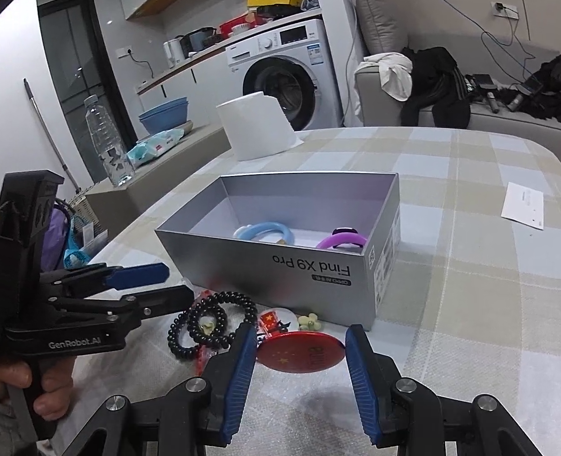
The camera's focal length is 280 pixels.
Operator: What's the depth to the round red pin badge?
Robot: Somewhere near 112 mm.
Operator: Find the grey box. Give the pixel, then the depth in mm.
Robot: (x=294, y=272), 161 mm
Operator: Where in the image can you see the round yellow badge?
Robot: I can't spot any round yellow badge.
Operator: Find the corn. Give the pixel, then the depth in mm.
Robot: I can't spot any corn.
